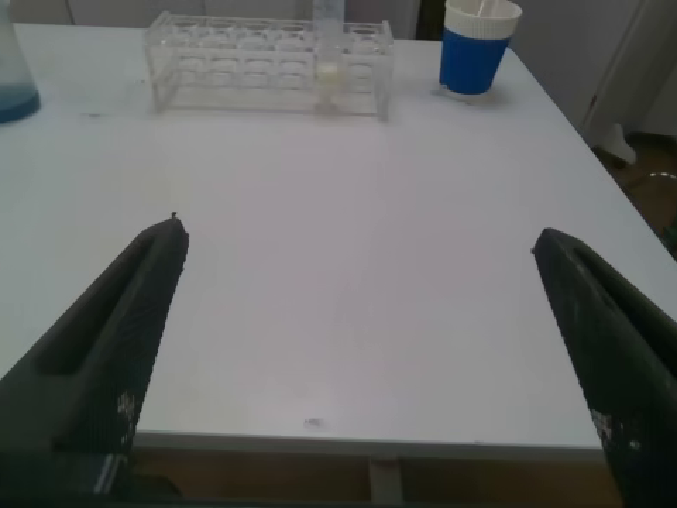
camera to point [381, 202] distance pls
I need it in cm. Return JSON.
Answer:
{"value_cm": 37.5}
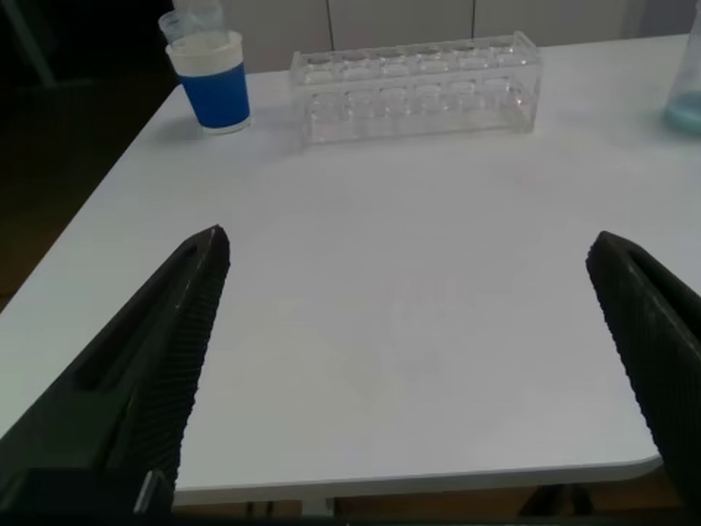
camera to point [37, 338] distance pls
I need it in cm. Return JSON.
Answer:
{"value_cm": 32.0}
